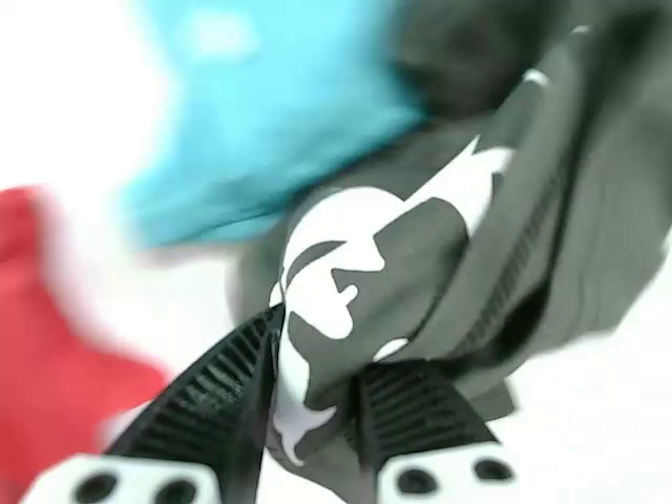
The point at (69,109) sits 20.6 cm from the camera.
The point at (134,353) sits 23.8 cm from the camera.
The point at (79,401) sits 22.2 cm from the camera.
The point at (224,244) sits 22.2 cm from the camera.
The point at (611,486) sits 24.3 cm from the camera.
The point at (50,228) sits 22.3 cm from the camera.
